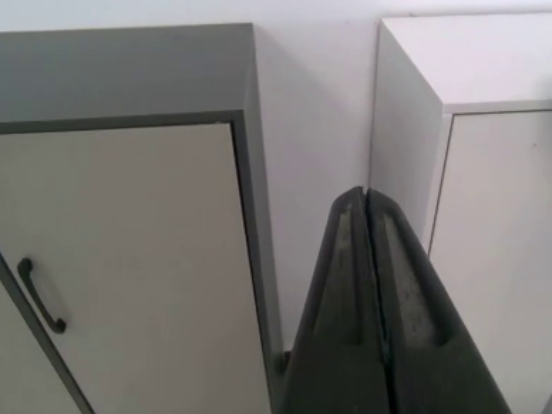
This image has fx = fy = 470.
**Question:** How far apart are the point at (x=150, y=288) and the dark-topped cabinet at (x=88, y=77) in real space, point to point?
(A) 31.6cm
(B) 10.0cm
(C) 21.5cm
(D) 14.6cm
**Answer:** C

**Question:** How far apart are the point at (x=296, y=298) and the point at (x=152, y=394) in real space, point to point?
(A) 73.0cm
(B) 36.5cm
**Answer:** B

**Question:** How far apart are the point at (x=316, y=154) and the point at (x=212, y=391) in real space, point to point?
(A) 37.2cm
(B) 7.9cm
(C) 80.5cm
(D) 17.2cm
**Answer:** A

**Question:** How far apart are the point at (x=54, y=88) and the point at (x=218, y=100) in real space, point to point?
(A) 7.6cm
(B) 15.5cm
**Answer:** B

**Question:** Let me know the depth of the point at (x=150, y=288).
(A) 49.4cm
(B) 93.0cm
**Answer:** A

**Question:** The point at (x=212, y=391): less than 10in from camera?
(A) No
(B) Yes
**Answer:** A

